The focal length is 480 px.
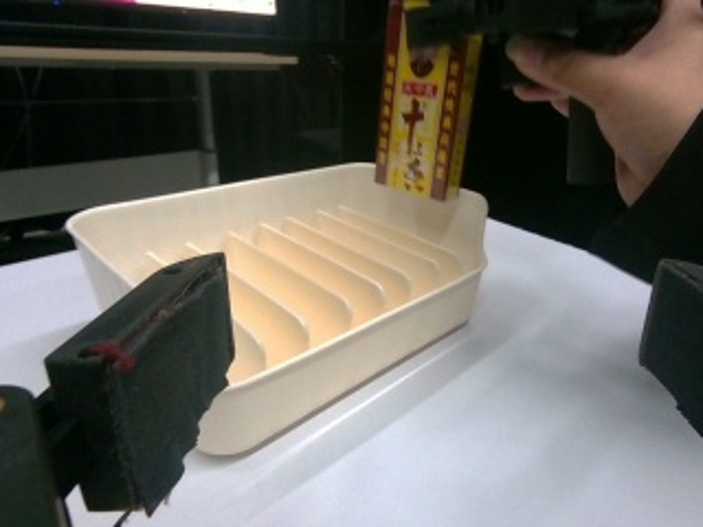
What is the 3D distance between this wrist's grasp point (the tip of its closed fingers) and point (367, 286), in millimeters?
158

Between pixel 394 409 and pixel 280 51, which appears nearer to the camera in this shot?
pixel 394 409

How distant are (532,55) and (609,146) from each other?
0.214 feet

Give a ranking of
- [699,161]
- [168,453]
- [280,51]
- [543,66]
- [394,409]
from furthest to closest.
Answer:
[280,51] → [394,409] → [543,66] → [699,161] → [168,453]

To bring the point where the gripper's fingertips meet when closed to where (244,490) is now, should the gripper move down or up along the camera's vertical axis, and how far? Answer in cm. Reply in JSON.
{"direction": "down", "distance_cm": 9.6}

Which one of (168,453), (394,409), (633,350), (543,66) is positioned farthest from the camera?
(633,350)

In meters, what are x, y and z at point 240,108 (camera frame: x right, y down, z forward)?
(-0.528, -0.746, 2.337)

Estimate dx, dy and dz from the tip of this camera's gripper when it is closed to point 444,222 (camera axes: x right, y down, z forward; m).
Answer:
(0.050, -0.037, 0.240)

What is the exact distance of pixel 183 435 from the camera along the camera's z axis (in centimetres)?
7.8

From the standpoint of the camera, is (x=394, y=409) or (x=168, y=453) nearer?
(x=168, y=453)

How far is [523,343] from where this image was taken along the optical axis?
0.327 meters

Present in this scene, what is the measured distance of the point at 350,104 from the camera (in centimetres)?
151.9

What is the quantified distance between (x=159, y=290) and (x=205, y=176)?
6.180 ft

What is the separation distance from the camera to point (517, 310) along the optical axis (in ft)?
1.210

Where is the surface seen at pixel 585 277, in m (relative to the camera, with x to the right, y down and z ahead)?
(0.219, 0.013, 0.428)

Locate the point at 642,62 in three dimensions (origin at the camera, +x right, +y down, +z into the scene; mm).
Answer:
(139, -96, 215)

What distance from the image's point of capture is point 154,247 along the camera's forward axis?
300 mm

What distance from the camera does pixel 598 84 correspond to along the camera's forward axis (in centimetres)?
22.1

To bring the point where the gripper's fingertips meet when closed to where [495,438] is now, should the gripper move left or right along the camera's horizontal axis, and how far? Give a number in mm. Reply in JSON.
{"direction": "right", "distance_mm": 57}

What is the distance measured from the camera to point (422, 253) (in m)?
0.323

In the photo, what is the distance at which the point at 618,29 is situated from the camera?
22.0 centimetres

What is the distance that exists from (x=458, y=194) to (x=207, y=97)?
1.586 metres

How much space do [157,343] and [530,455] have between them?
0.732ft

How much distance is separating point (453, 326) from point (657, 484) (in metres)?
0.148

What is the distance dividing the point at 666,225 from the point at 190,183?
6.067 ft

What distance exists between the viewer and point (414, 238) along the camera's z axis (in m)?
0.329

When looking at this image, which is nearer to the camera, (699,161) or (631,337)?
(699,161)
